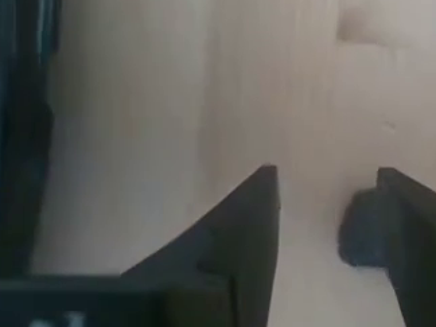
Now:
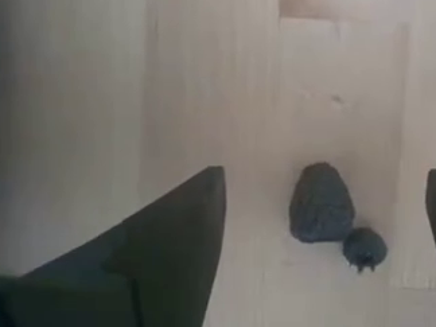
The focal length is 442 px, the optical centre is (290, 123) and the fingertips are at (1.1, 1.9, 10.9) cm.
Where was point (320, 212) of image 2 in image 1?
[368, 237]
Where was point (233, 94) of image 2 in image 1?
[288, 114]
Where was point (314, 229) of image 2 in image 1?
[361, 253]
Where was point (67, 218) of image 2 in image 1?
[128, 224]
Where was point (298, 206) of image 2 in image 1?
[347, 229]
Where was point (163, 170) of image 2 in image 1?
[220, 179]
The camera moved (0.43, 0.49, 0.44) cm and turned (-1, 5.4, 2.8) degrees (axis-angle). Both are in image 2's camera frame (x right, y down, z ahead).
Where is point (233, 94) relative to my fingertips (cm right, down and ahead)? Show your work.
Match in image 1: (288, 114)
Lens distortion: small
Corrected for the turn = (288, 114) rotated by (1, -5.4, -2.8) degrees = (246, 107)
Disparity in x = 246 − 233 = 13 px
Pixels from centre = 246 − 290 = -44 px
Depth = (focal length × move right − pixels from centre × move ahead) ÷ disparity = (442 × 0.43 − (-44) × 0.44) ÷ 13 = (190.06 − (-19.36)) ÷ 13 = 209.42 ÷ 13 = 16.1 cm
Right of the camera = (x − centre x) × depth ÷ focal length = (233 − 290) × 16.1 ÷ 442 = -2.1 cm
Down from the camera = (y − centre y) × depth ÷ focal length = (94 − 123) × 16.1 ÷ 442 = -1.1 cm
From the fingertips = (right, down, depth) − fingertips = (-2.1, -1.1, 16.1) − (1.1, 1.9, 10.9) = (-3.2, -3.0, 5.2) cm
Would the fingertips close on that exact spot? no
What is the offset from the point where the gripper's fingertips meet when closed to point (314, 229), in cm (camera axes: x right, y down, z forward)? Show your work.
Match in image 1: (361, 253)
Lens distortion: small, but the shift is too small to rely on once the turn is undone
Depth ≈ 14.3 cm
Right of the camera = (x − centre x) × depth ÷ focal length = (314 − 290) × 14.3 ÷ 442 = 0.8 cm
Down from the camera = (y − centre y) × depth ÷ focal length = (229 − 123) × 14.3 ÷ 442 = 3.4 cm
From the fingertips = (right, down, depth) − fingertips = (0.8, 3.4, 14.3) − (1.1, 1.9, 10.9) = (-0.3, 1.5, 3.4) cm
Would the fingertips close on that exact spot? no
